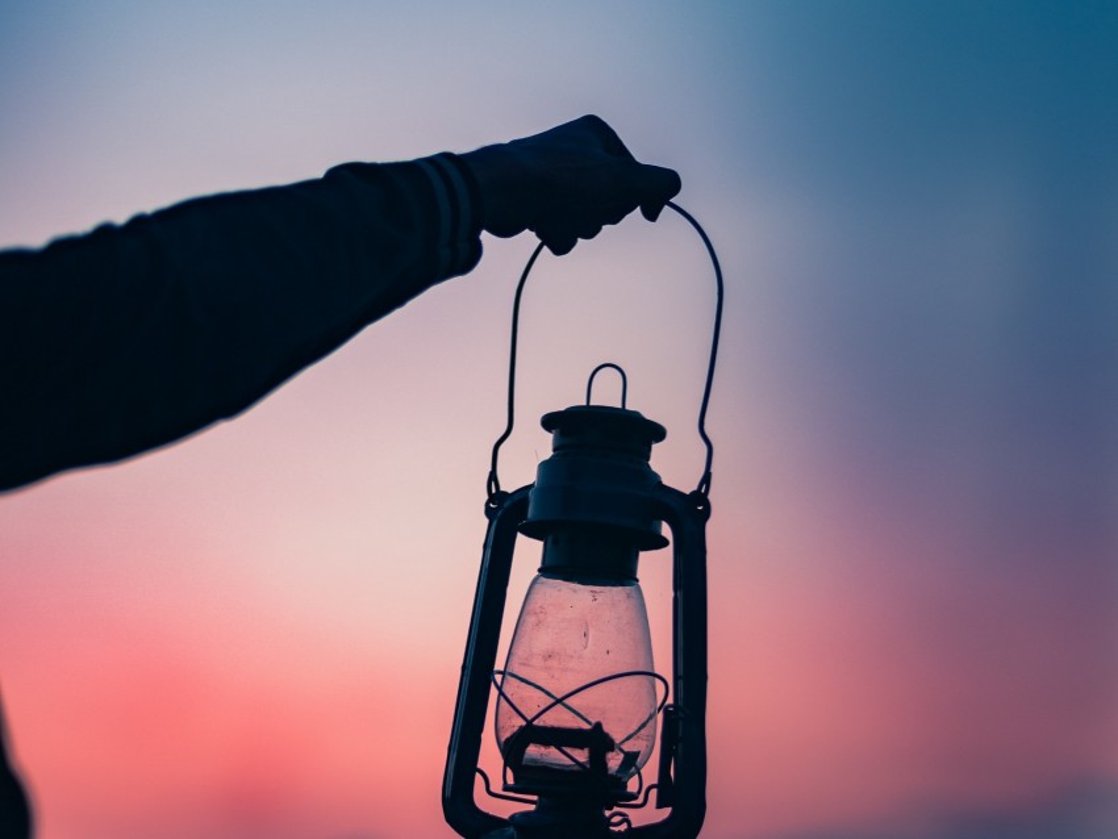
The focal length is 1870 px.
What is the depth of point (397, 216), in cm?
108.5
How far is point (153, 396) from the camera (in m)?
0.953
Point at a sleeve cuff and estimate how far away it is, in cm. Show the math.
Location: (454, 213)
Endpoints: (446, 153), (462, 272)
Span in the image = √((462 - 446)² + (272 - 153)²) = 120 px
True span ≈ 7.3 cm
Distance = focal length × true span / span in the image = 1870 × 7.3 / 120 = 113.8 cm
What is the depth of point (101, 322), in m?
0.942
